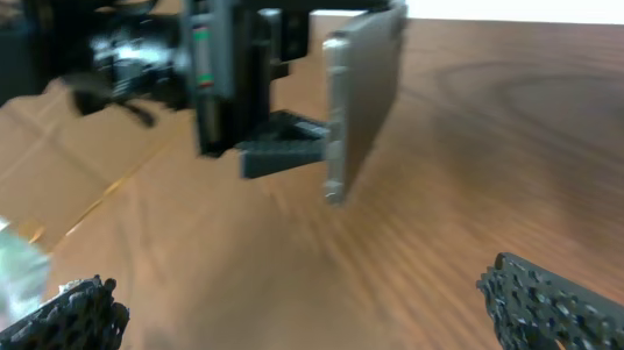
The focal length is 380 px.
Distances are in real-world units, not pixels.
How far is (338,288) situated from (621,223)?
0.208m

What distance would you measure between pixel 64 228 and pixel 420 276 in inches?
32.21

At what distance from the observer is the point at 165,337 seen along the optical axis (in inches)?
16.59

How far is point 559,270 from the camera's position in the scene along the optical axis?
0.850 ft

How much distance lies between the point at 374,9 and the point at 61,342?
17.9 cm

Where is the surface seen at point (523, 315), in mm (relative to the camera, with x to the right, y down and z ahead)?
(43, 29, 80)

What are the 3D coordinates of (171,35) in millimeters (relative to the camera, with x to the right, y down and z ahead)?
(-78, -78, 202)

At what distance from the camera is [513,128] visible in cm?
35.3

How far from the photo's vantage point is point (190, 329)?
0.409 m

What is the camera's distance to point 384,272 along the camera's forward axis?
328 millimetres

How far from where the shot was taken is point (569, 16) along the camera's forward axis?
1.297 ft

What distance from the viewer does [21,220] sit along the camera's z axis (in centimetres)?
76.5

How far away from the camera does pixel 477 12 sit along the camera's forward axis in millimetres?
483

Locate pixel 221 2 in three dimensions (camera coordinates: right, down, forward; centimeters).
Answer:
(-4.3, -8.1, 17.3)

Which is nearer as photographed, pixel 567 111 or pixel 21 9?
pixel 21 9

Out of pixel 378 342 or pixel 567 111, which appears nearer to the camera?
pixel 378 342

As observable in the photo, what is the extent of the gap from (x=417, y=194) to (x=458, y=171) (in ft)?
0.138

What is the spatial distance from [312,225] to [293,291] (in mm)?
76

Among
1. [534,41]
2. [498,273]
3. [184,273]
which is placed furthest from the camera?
[184,273]

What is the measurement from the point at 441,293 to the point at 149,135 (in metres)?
0.729

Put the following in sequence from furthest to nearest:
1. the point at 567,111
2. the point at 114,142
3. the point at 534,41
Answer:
the point at 114,142 → the point at 534,41 → the point at 567,111

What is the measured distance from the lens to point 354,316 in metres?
0.317

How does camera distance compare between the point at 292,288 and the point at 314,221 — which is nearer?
the point at 292,288
